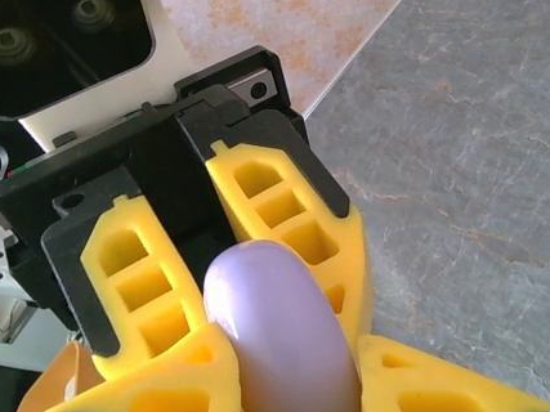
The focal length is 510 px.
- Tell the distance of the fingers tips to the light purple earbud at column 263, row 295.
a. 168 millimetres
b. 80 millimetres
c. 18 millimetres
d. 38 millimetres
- c
